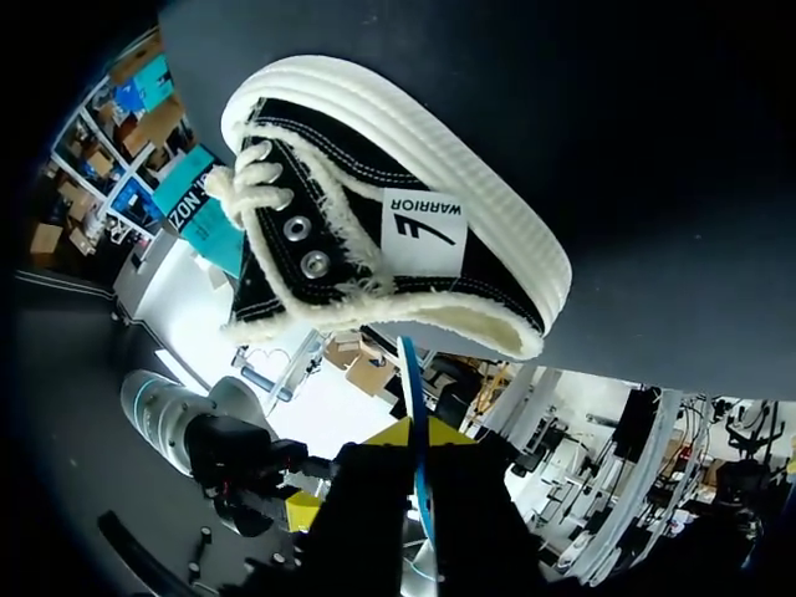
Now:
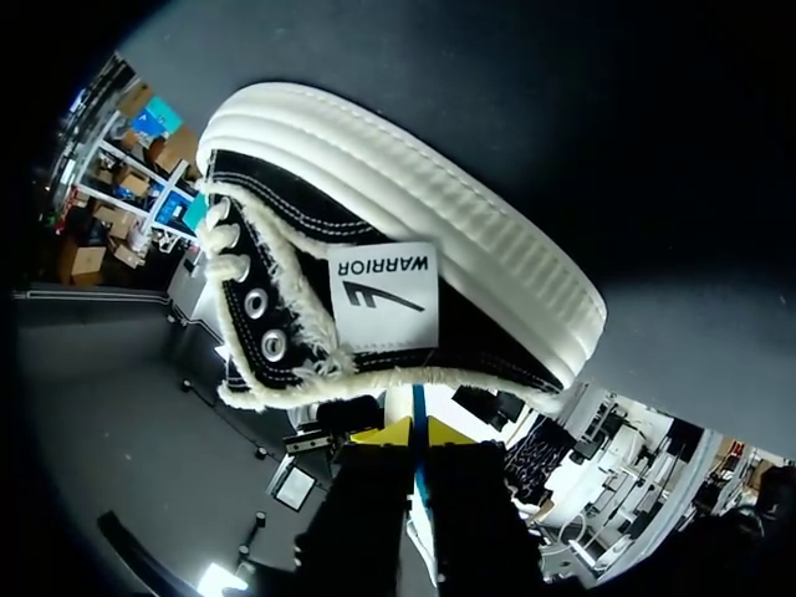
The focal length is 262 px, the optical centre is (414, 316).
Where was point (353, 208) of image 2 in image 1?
[404, 163]
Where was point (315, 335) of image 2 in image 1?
[360, 256]
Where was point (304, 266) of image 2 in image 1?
[351, 203]
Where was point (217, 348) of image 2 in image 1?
[157, 352]
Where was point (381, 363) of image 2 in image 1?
[415, 286]
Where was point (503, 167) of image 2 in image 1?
[513, 156]
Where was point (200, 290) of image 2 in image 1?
[145, 287]
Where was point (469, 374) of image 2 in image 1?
[483, 301]
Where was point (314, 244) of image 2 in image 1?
[365, 186]
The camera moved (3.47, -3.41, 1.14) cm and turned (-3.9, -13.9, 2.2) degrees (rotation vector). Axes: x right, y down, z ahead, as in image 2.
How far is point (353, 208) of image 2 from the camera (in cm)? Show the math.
In image 1: (404, 163)
Lens distortion: too large to triangulate
Depth ≈ 7.5 cm
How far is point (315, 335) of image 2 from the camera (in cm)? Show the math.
In image 1: (360, 256)
Lens distortion: small
With the camera's turn undone = (360, 256) rotated by (3.9, 13.9, -2.2) degrees = (421, 239)
Shift in x = 421 − 315 = 106 px
Pixels from centre = 421 − 414 = 7 px
Depth = (focal length × move right − pixels from centre × move ahead) ÷ shift = (262 × 3.47 − 7 × 1.14) ÷ 106 = (909.14 − 7.98) ÷ 106 = 901.16 ÷ 106 = 8.5 cm
